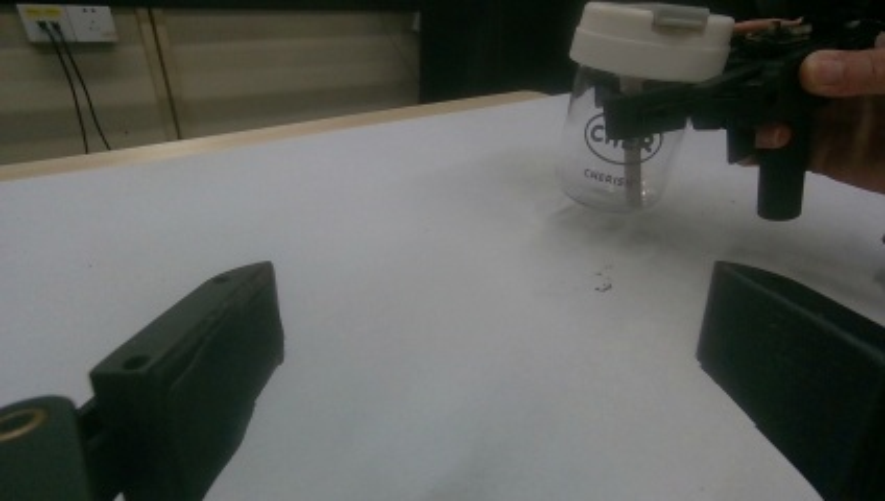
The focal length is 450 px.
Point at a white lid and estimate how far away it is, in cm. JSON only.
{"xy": [643, 40], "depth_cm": 22.7}
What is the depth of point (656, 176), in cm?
27.5
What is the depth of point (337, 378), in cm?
18.7
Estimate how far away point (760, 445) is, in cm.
17.6
